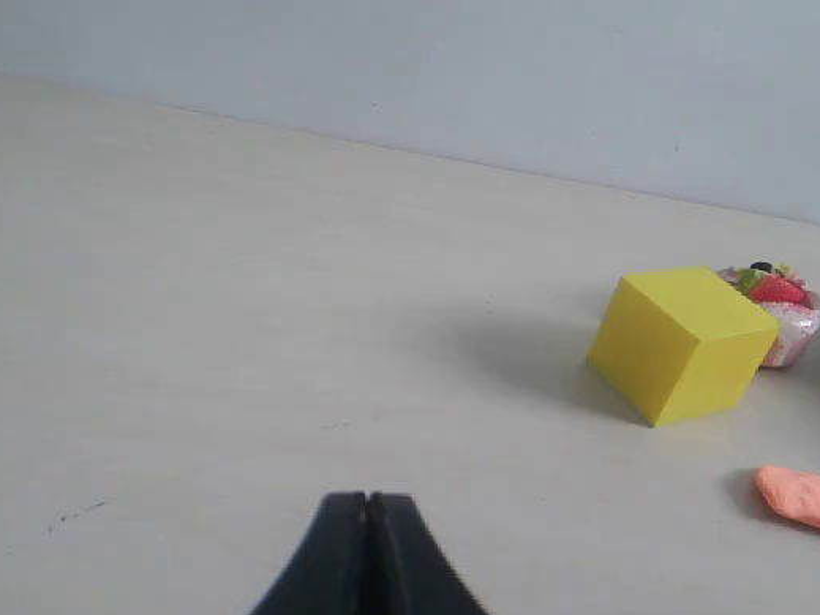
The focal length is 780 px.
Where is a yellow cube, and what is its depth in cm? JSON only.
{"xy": [683, 340], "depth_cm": 38.4}
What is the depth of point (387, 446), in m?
0.37
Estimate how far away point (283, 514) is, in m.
0.33
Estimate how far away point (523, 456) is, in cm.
37.9
